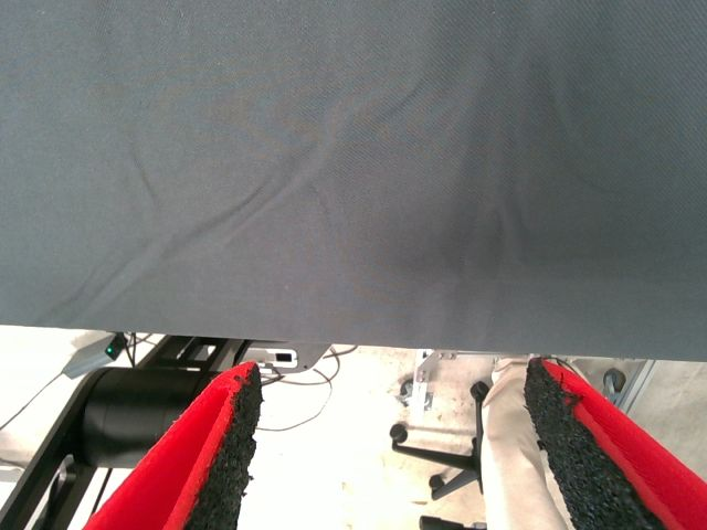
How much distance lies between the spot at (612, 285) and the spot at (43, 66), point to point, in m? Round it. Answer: 0.26 m
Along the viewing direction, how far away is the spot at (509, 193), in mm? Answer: 184 mm
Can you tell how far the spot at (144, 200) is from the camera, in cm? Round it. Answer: 19 cm
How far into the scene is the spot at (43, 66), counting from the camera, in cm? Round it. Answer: 16 cm
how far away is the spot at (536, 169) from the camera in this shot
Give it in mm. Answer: 178 mm
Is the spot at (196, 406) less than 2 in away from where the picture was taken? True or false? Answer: false
